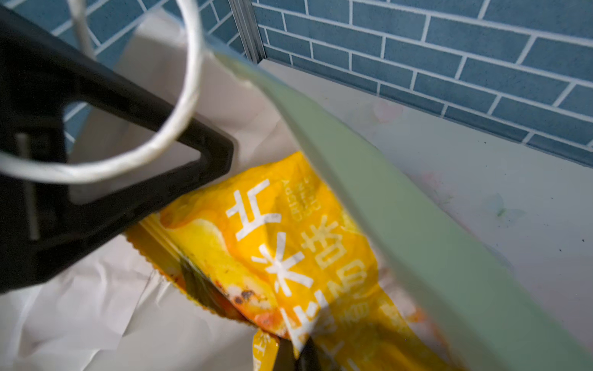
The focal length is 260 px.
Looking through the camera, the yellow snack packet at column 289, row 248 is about 8 centimeters away.
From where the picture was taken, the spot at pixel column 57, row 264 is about 8 centimeters away.
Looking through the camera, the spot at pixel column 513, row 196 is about 35 centimeters away.
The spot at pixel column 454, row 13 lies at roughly 36 centimeters from the camera.
